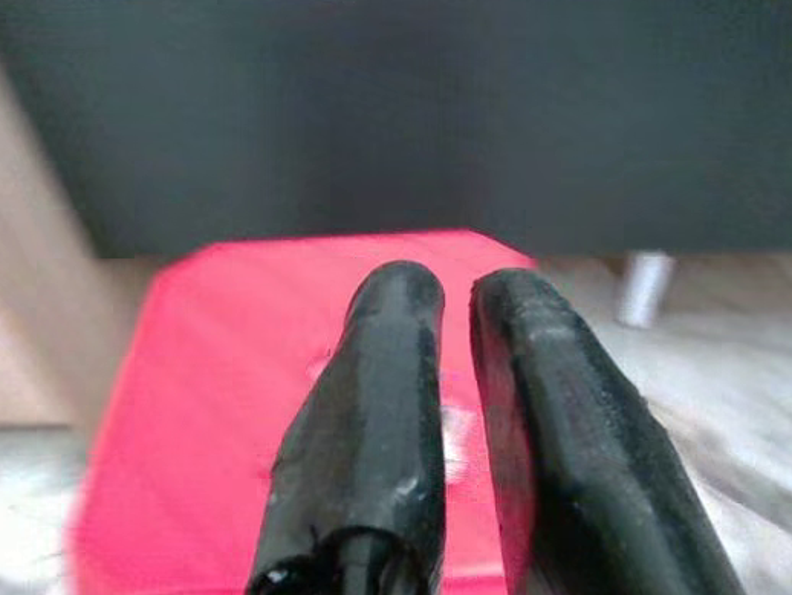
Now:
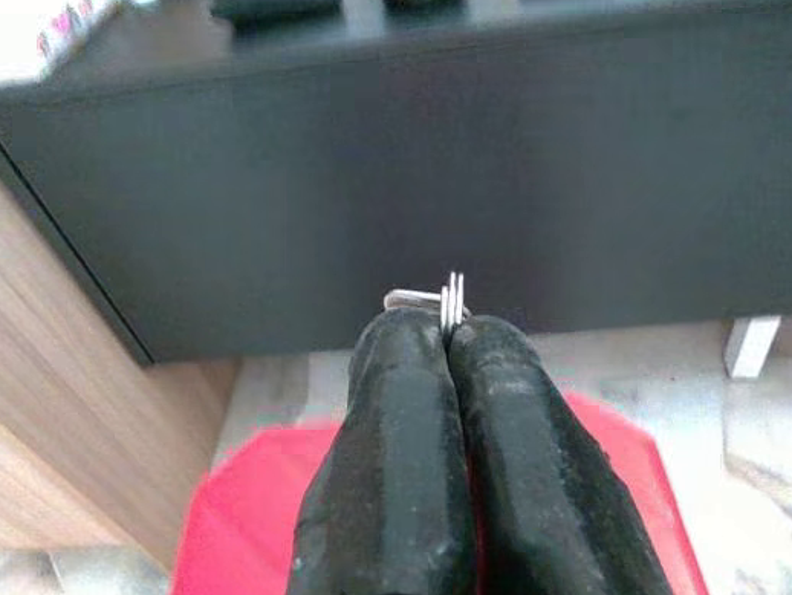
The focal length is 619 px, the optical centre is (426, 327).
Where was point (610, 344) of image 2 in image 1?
hidden
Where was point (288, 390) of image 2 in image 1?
hidden
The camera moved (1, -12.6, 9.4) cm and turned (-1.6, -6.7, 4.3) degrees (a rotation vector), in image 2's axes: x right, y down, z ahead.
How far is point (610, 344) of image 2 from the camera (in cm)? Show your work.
Match in image 1: hidden, so can't triangulate
Depth ≈ 92.1 cm
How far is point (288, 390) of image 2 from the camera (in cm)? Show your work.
Match in image 1: hidden, so can't triangulate
Depth ≈ 95.4 cm
